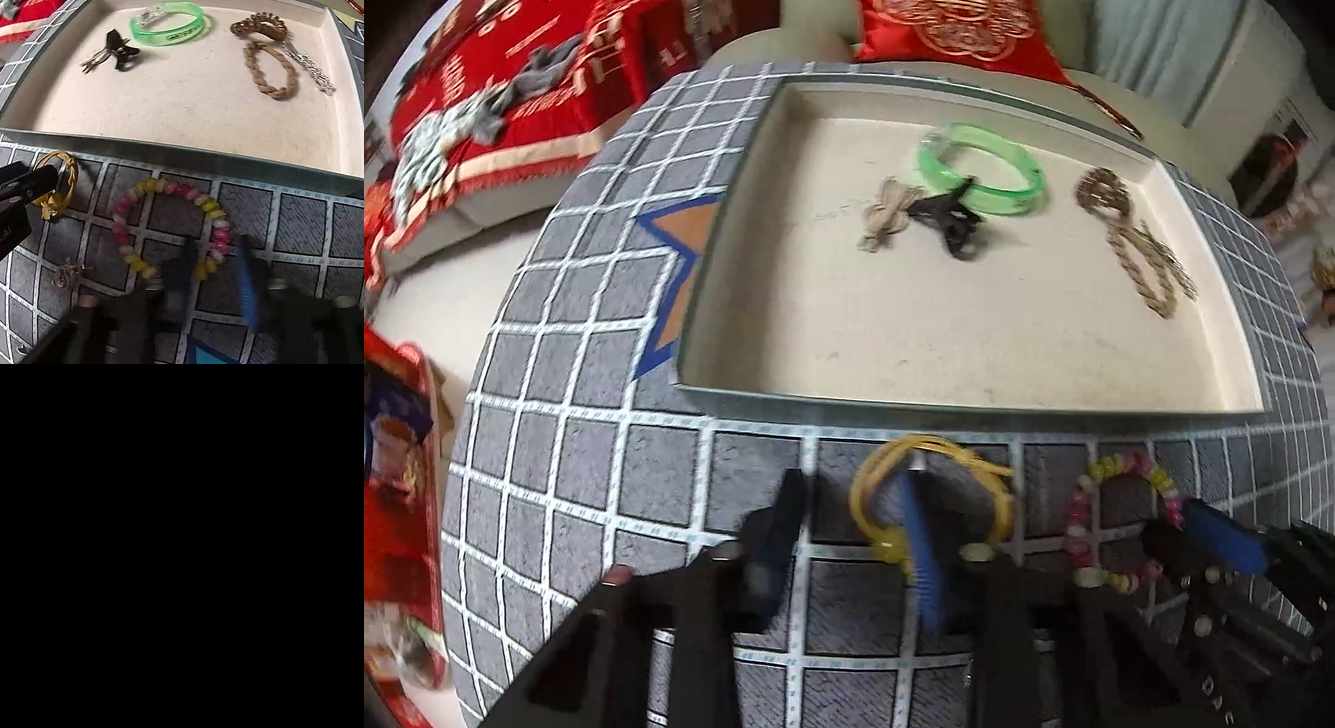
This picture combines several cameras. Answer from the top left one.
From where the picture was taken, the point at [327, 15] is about 149 mm away.
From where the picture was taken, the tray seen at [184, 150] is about 110 mm away.
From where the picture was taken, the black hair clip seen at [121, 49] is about 163 mm away.
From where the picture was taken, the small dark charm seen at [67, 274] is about 129 mm away.
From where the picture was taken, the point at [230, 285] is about 118 mm away.
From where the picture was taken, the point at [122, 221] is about 137 mm away.
